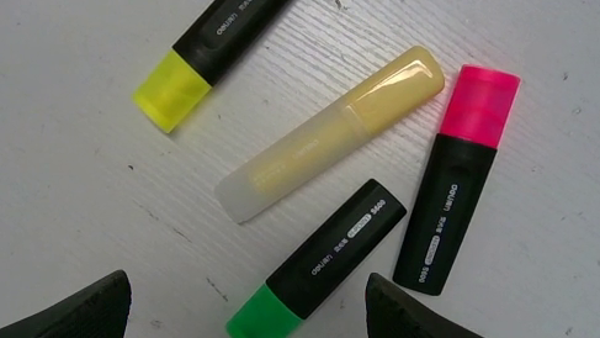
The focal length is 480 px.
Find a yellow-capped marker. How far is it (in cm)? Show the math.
Location: (232, 24)
Edge pixels: (202, 13), (243, 51)
Size in pixels = sqrt((243 - 202)^2 + (51 - 13)^2) = 56 px
Physical size: about 2.6 cm
Distance = focal length * physical size / size in pixels = 480 * 2.6 / 56 = 22.3 cm
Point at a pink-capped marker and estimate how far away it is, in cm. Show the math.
Location: (483, 93)
Edge pixels: (413, 288), (493, 71)
Size in pixels = sqrt((493 - 413)^2 + (288 - 71)^2) = 231 px
Physical size: about 10.2 cm
Distance = focal length * physical size / size in pixels = 480 * 10.2 / 231 = 21.2 cm
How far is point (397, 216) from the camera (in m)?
0.226
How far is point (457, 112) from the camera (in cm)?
21.4
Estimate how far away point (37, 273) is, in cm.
27.0
